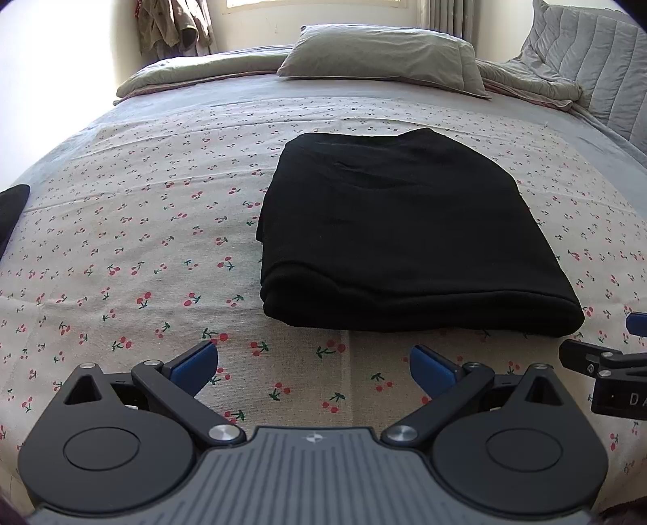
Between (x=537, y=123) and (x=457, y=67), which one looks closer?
(x=537, y=123)

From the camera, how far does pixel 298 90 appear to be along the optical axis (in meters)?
0.686

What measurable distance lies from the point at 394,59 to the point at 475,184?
73.7 cm

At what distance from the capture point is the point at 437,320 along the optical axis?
16.8cm

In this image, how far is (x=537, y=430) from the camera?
0.160 feet

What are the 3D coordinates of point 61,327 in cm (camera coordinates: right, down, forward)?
(-22.8, 4.5, 19.8)

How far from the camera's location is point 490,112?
60.4 cm

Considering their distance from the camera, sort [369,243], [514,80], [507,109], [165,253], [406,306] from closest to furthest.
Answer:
[406,306]
[369,243]
[165,253]
[507,109]
[514,80]

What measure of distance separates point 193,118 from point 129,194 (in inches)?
12.07

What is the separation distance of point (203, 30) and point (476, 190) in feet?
8.024

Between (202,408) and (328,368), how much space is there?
115 mm

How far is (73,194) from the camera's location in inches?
14.67

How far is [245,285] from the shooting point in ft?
0.742

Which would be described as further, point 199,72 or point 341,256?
point 199,72

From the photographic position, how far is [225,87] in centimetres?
80.7

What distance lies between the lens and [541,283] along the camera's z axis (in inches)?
6.71

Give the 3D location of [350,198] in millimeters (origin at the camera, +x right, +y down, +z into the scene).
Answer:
(28, -61, 228)

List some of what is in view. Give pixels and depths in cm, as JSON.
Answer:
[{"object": "black pants", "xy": [404, 238], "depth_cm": 20.6}, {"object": "bed", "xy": [251, 87], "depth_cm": 75.9}, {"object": "cherry-print sheet", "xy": [134, 226], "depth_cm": 29.1}]
